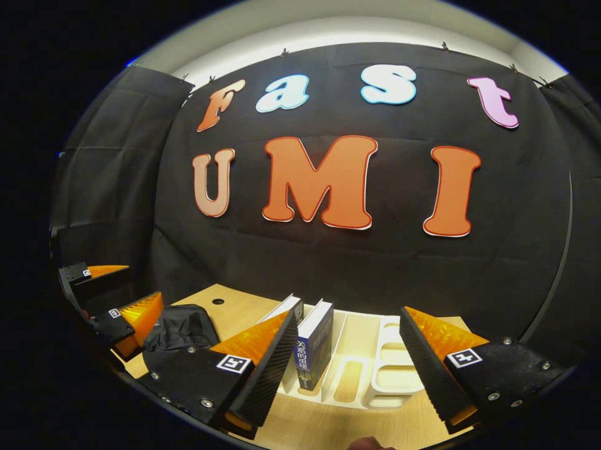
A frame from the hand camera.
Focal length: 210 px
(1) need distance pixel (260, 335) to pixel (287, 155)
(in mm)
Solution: approx. 562 millimeters
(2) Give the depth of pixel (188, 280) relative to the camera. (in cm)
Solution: approx. 98.1 centimeters
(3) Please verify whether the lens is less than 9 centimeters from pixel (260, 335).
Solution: no
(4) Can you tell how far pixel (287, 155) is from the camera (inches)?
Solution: approx. 22.6 inches
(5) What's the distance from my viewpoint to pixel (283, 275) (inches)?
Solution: approx. 28.0 inches
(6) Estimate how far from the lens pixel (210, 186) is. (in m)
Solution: approx. 0.757 meters
